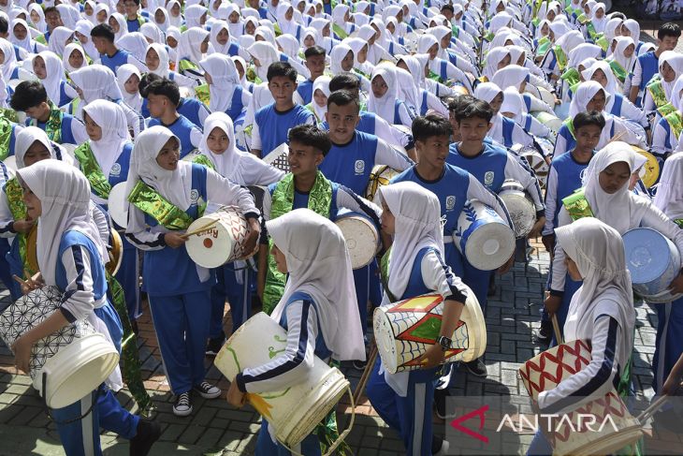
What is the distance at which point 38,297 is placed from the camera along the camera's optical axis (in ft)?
11.8

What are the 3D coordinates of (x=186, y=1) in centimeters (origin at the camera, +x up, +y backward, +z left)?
(579, -1795, 396)

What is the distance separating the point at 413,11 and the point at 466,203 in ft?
51.2

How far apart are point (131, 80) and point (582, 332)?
6.63 metres

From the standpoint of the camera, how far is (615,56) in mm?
13133

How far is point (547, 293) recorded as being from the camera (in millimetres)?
4734

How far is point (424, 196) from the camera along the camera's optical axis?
12.7ft

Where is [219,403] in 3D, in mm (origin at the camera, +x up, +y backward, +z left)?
(-1275, -5117, 890)

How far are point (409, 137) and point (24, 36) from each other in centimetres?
864

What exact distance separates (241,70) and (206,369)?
5.81 m

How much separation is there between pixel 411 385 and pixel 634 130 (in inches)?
195

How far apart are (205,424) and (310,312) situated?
1.97 m

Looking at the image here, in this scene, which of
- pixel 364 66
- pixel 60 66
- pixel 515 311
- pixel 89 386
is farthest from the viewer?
pixel 364 66

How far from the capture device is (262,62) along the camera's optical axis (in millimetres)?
11125

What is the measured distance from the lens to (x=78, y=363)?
345cm

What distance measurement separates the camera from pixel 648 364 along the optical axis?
5.63 m

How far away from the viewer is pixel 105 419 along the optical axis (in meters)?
4.06

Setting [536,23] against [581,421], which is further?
[536,23]

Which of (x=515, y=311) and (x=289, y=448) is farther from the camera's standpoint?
(x=515, y=311)

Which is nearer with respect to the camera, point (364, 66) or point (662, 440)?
point (662, 440)

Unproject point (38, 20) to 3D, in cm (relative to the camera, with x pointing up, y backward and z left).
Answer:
(461, -1558, 671)

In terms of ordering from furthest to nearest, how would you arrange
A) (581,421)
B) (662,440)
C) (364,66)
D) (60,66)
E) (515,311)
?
(364,66)
(60,66)
(515,311)
(662,440)
(581,421)

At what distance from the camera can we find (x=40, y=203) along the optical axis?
12.4 ft
